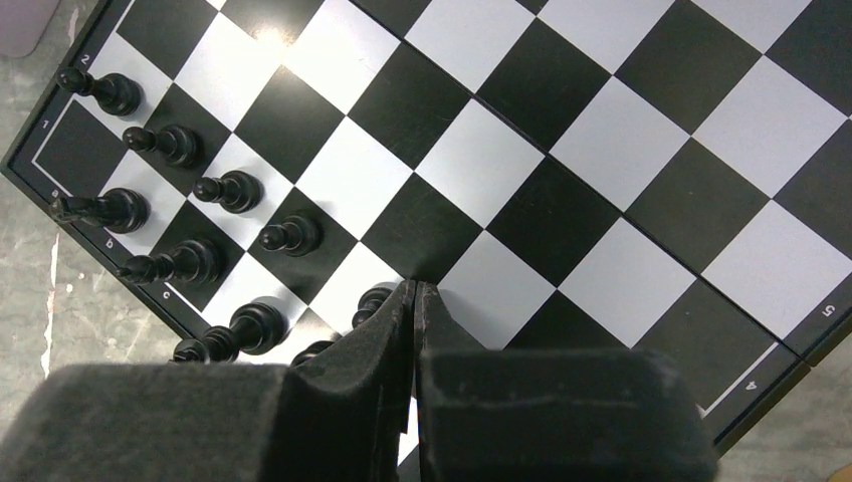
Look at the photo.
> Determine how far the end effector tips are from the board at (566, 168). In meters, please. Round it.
The Euclidean distance from the gripper fingertips to the board at (566, 168) is 0.07 m.
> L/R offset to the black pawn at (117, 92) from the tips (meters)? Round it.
Taken left-right from the claw, the black pawn at (117, 92) is located 0.11 m left.
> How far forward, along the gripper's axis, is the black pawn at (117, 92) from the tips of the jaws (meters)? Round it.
The forward distance from the fingertips along the gripper's pointing direction to the black pawn at (117, 92) is 0.06 m.
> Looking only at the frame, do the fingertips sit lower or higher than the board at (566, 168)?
In the frame, the fingertips appear lower than the board at (566, 168).
